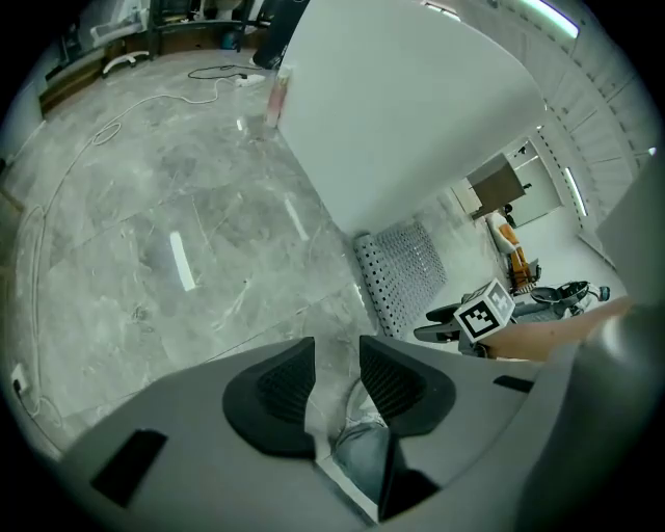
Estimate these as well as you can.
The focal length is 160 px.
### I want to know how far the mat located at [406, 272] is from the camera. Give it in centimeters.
60.5 centimeters

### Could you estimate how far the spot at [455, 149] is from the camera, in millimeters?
207 millimeters

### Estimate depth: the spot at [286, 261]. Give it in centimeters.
39.8 centimeters

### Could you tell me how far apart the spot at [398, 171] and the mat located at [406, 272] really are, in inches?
16.4 inches

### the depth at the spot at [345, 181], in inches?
16.2 inches

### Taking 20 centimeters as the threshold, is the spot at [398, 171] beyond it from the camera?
yes

